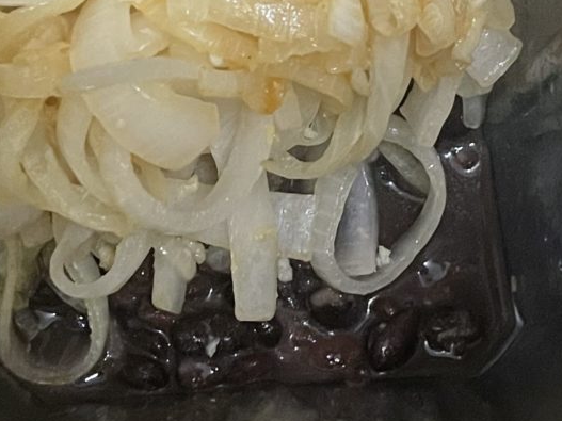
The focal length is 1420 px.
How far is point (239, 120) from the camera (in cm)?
28.0
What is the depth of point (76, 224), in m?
0.283
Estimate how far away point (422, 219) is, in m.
0.300
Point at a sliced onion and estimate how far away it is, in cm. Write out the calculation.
Pixel: (133, 103)
Endpoints: (80, 12), (187, 163)
Span in pixels = √((187 − 80)² + (163 − 12)²) = 185 px
Actual span ≈ 3.5 cm
Distance from the camera = focal length × actual span / span in pixels = 1420 × 3.5 / 185 = 26.9 cm
